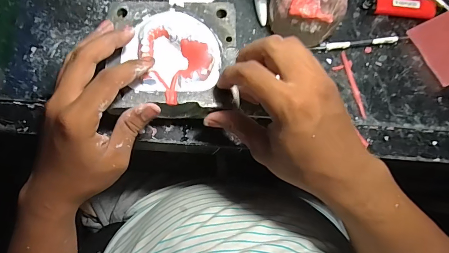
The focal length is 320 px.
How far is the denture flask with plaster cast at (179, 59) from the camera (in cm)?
31.8
